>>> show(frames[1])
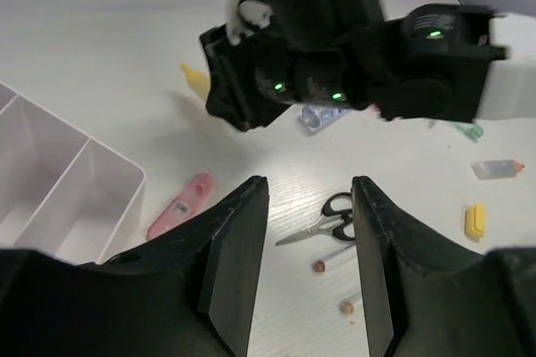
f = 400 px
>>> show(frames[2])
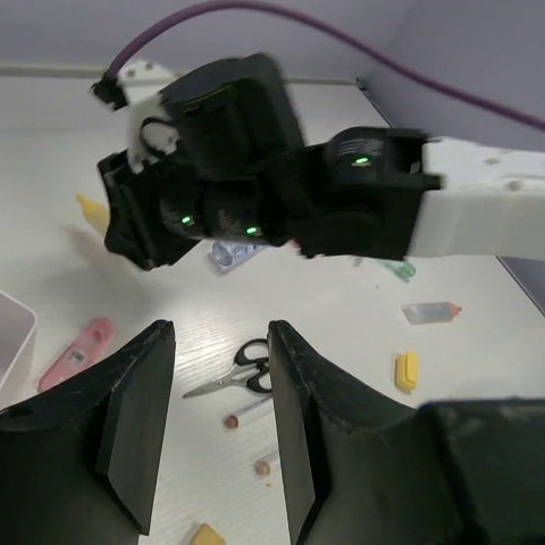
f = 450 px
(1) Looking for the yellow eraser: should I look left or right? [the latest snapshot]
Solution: right
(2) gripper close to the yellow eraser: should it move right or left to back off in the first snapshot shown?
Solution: left
